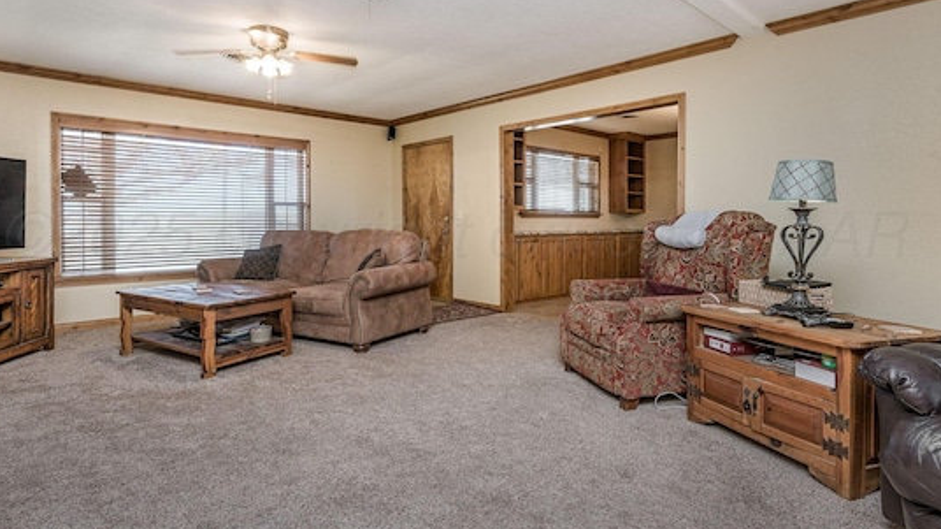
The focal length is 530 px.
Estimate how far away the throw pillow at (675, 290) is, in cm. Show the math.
Edge pixels: (646, 291), (701, 291)
Actual span ≈ 35.7 cm
Span in pixels = 701 − 646 = 55 px
Distance from the camera = focal length × actual span ÷ span in pixels = 530 × 35.7 ÷ 55 = 344.0 cm
